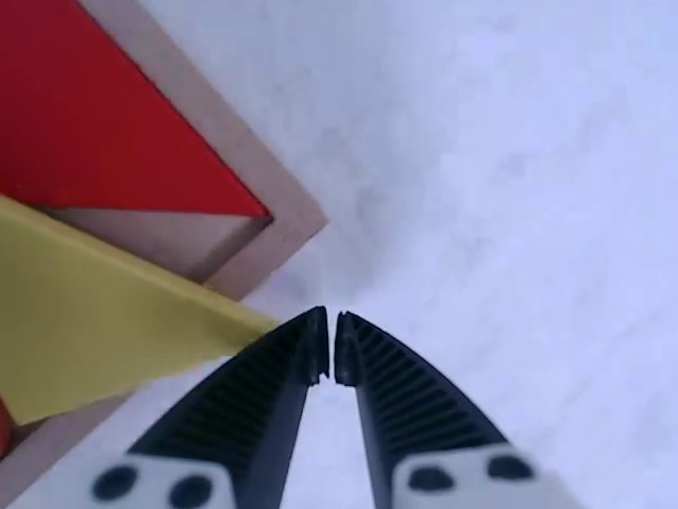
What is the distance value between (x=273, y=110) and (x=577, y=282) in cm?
9.4

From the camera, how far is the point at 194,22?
0.373 feet

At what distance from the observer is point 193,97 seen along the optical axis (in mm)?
116

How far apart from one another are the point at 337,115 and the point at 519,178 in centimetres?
5.1

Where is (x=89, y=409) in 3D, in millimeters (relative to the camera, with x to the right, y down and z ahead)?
(-71, 42, 130)

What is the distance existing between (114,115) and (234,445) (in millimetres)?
81

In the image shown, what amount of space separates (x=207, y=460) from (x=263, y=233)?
0.060 metres

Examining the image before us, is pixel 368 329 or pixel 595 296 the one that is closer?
pixel 368 329

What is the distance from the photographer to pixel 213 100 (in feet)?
0.384

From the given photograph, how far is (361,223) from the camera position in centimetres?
12.7

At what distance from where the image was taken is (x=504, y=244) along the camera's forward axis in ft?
0.428

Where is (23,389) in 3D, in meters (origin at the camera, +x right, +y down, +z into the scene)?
(-0.084, 0.034, 0.122)

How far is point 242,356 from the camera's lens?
10.5 centimetres

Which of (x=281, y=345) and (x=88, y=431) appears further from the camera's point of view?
(x=88, y=431)

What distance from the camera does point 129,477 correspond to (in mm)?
74

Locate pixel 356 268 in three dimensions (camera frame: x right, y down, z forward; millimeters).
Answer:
(1, 4, 130)

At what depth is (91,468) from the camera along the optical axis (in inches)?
2.94

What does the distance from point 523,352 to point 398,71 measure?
85 mm

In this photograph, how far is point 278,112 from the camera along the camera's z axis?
11.9 cm

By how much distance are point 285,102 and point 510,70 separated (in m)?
0.056

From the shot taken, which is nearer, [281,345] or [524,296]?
[281,345]
